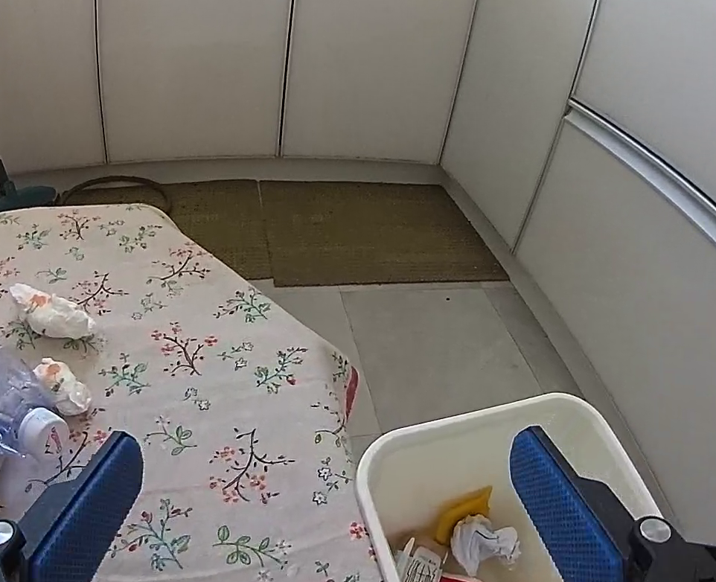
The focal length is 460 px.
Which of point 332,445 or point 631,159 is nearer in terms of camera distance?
point 332,445

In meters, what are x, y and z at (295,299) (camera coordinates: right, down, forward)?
(-0.108, 0.014, 0.783)

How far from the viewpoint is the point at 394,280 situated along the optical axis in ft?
2.84

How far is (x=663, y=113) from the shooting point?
0.47m

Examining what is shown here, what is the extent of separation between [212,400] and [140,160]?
82.0 centimetres

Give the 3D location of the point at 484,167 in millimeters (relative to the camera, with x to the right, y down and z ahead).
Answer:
(269, -263, 926)

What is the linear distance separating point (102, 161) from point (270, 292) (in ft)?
1.73

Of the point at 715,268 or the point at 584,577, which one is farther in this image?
the point at 715,268

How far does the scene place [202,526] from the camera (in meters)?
0.23

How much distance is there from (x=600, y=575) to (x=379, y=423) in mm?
573

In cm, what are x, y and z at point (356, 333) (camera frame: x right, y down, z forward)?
(-0.3, 6.8, 74.6)

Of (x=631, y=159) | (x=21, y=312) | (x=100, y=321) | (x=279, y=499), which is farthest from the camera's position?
(x=631, y=159)

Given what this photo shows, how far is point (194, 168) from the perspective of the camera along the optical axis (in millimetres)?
990

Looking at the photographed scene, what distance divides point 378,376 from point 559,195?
1.375 feet

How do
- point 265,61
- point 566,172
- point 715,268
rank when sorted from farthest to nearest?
point 265,61, point 566,172, point 715,268

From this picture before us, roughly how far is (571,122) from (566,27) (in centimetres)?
16.8

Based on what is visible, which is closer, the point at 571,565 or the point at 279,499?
the point at 571,565

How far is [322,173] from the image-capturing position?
1086 mm

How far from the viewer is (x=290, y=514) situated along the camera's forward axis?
9.81 inches

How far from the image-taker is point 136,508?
23.1cm

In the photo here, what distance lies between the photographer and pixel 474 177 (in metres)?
0.97

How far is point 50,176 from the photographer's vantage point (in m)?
0.87

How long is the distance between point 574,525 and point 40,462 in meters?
0.30
